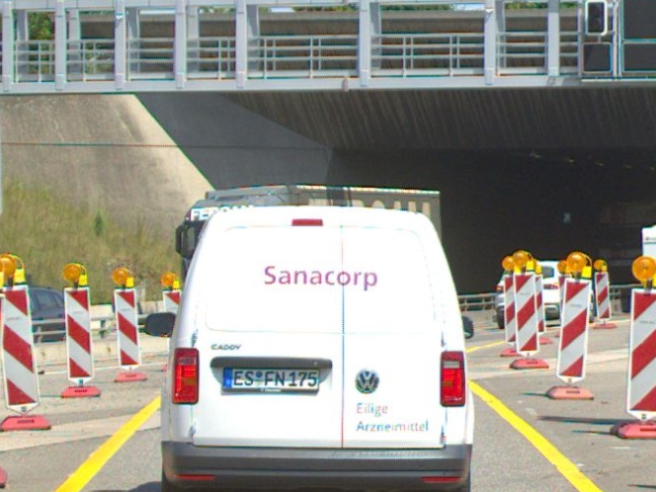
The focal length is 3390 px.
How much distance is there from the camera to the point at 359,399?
17.9 meters

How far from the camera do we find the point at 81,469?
24068mm

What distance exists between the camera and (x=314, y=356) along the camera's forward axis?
18.0 meters

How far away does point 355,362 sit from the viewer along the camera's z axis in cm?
1793

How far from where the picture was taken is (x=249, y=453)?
18.0 m

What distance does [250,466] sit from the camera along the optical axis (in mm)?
17864

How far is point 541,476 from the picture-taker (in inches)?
938
